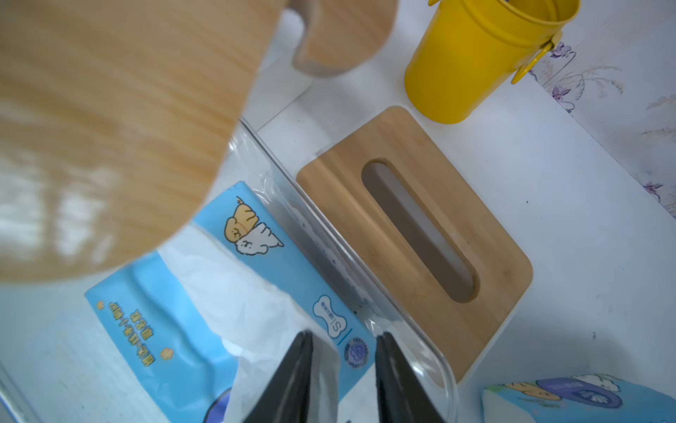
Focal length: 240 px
Prompt: side-to-side offset of the blue tissue paper pack near column 233, row 218 from fingertips
a. left: 6.4 centimeters
b. right: 6.4 centimeters
Response: a. left: 6.4 centimeters

Prompt: Depth estimate for the blue tissue paper pack near column 233, row 218, please.
a. 14.1 centimeters
b. 23.5 centimeters
c. 8.5 centimeters
d. 39.0 centimeters
Response: a. 14.1 centimeters

